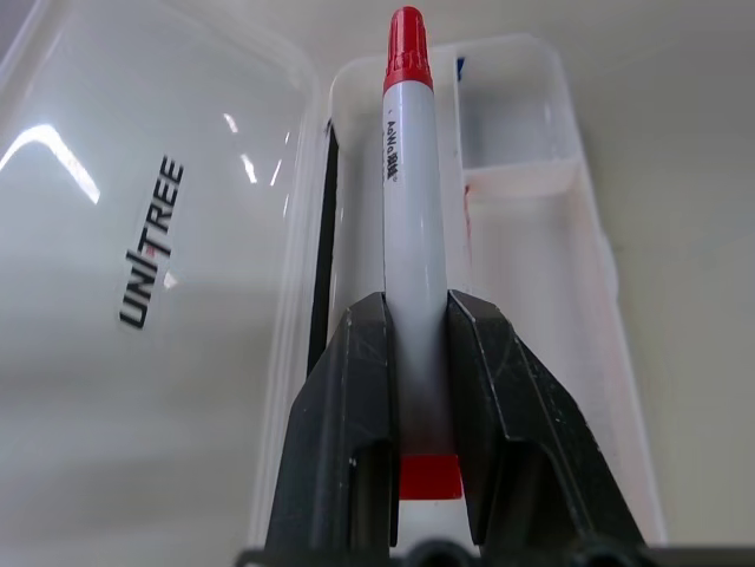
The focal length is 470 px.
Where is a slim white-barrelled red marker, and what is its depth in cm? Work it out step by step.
Position in the image: (413, 213)
Endpoints: (385, 255), (444, 251)
Span in pixels = sqrt((444 - 385)**2 + (255 - 251)**2) = 59 px
Actual span ~ 1.2 cm
Depth = focal length * actual span / span in pixels = 470 * 1.2 / 59 = 9.6 cm
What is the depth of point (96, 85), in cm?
13.2
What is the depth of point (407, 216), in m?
0.10
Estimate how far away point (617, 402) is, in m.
0.13
